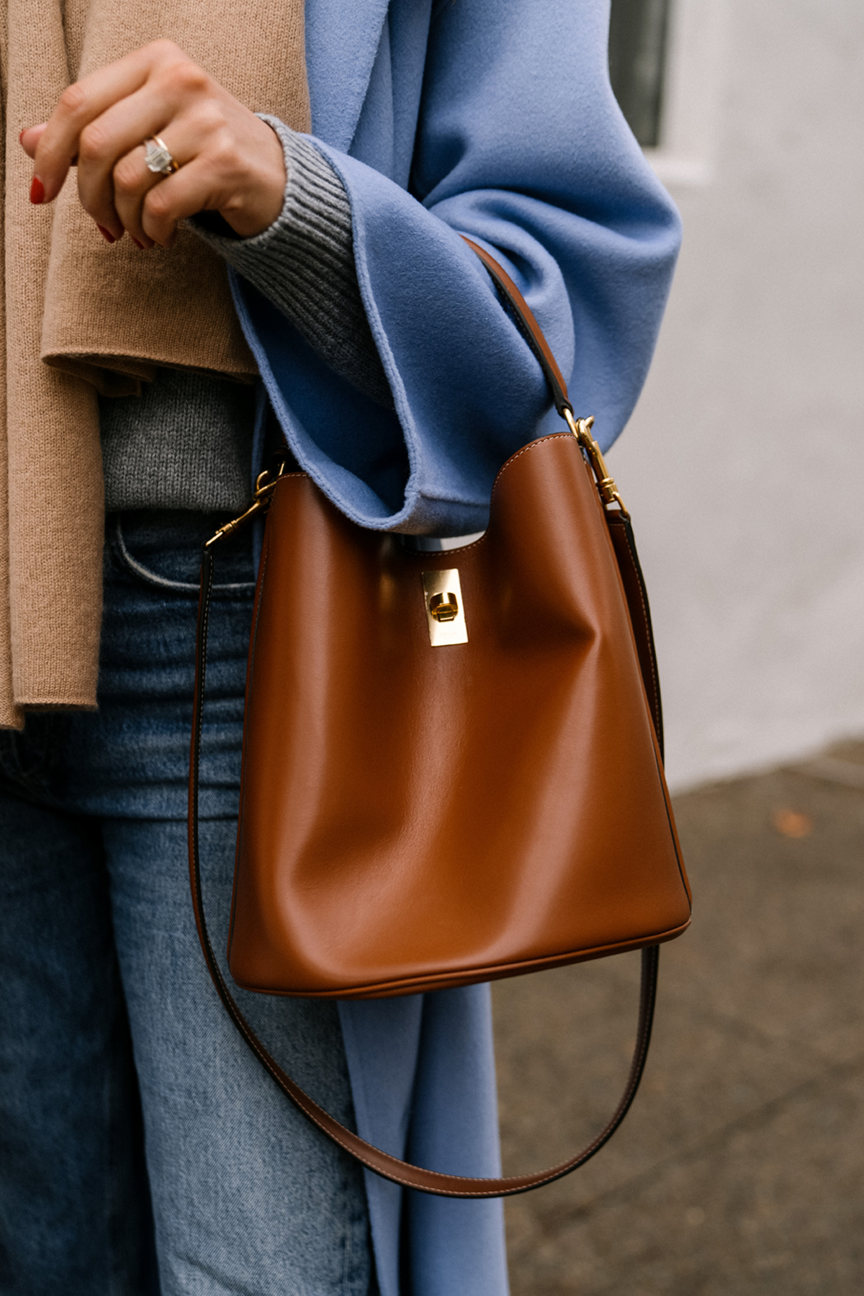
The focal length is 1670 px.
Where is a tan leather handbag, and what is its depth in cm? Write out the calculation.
Pixel: (448, 756)
Edges: (390, 1177), (507, 276)
Span in pixels = sqrt((507 - 390)^2 + (1177 - 276)^2) = 909 px
True span ≈ 45.0 cm
Depth = focal length * true span / span in pixels = 1670 * 45.0 / 909 = 82.7 cm
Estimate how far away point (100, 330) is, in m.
0.814
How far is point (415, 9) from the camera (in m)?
0.900
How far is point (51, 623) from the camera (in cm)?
84.1
